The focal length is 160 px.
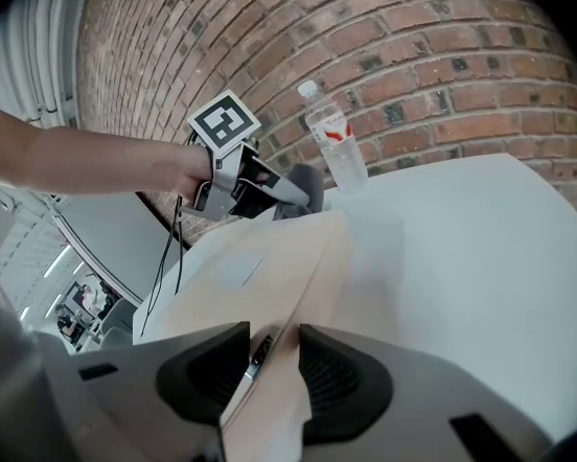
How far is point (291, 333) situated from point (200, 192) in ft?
0.648

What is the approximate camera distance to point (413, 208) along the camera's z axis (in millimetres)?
203

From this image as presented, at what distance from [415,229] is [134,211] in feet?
4.536

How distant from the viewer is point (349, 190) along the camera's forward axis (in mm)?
323

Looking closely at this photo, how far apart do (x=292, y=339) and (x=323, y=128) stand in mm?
308

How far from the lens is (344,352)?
61mm

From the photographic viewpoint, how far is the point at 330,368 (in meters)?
0.065

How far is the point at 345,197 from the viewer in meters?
0.332

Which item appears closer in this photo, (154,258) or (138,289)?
(138,289)

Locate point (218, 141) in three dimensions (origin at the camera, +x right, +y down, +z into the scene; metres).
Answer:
(-0.076, -0.104, 0.159)

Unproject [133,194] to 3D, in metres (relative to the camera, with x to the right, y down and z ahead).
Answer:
(-1.083, -0.286, 0.813)

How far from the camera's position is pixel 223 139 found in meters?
0.160

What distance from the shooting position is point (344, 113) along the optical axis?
0.979 feet

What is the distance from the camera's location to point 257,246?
0.181 meters

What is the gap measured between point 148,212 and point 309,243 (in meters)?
1.264

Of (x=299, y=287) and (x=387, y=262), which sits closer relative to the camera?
(x=299, y=287)

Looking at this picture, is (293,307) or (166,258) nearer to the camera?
(293,307)
